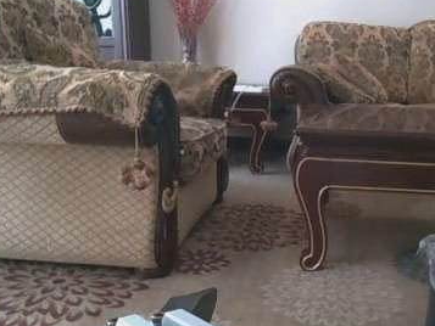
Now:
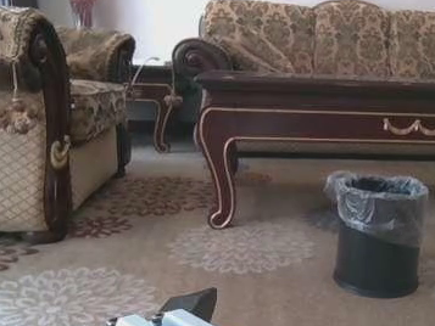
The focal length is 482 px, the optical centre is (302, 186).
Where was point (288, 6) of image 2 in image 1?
[383, 28]
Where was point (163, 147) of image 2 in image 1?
[258, 169]
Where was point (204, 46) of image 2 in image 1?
[299, 75]
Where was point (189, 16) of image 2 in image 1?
[286, 38]
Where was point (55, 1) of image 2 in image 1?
[165, 24]
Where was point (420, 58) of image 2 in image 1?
out of view
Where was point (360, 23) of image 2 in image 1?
out of view
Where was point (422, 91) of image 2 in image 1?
out of view
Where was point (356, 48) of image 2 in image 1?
out of view
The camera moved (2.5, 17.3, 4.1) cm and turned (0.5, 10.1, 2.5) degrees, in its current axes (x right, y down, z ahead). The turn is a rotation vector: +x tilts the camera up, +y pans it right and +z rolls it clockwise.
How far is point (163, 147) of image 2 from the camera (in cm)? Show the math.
Same point in image 1: (258, 169)
Lens distortion: small
Without the rotation = (258, 169) rotated by (-0.5, -10.1, -2.5) degrees = (169, 177)
Parallax in y = 177 - 147 = 30 px
Pixels from centre = 177 - 186 = -9 px
Depth = (focal length * move down - pixels from centre * move ahead) / parallax = (482 * 17.3 - (-9) * 4.1) / 30 = (8338.6 - (-36.9)) / 30 = 8375.5 / 30 = 279.2 cm
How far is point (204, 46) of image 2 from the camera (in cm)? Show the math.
Same point in image 1: (299, 75)
Lens distortion: small
Without the rotation = (299, 75) rotated by (-0.5, -10.1, -2.5) degrees = (208, 80)
Parallax in y = 80 - 46 = 34 px
Pixels from centre = 80 - 186 = -106 px
Depth = (focal length * move down - pixels from centre * move ahead) / parallax = (482 * 17.3 - (-106) * 4.1) / 34 = (8338.6 - (-434.6)) / 34 = 8773.2 / 34 = 258.0 cm
